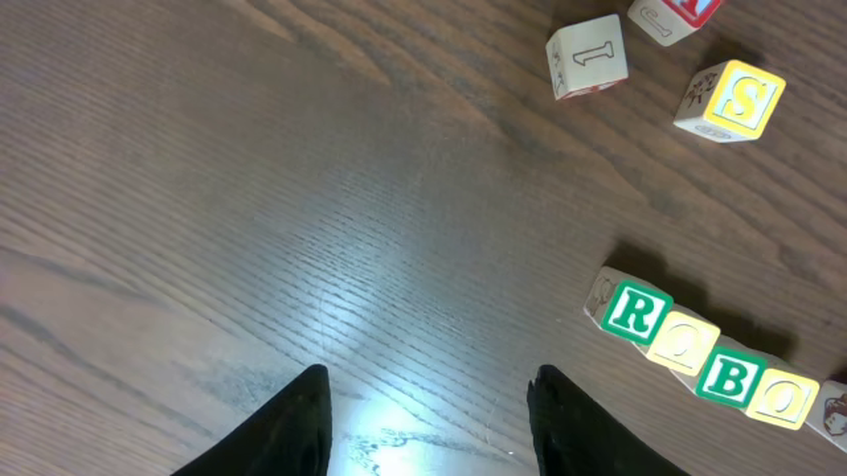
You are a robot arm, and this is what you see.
Query: For a two-finger grasp, how wide is the yellow block at (x=686, y=337) in cm?
Result: 3.0 centimeters
Query: How much is the width of the cube at (x=733, y=94) in cm?
Result: 4.0 centimeters
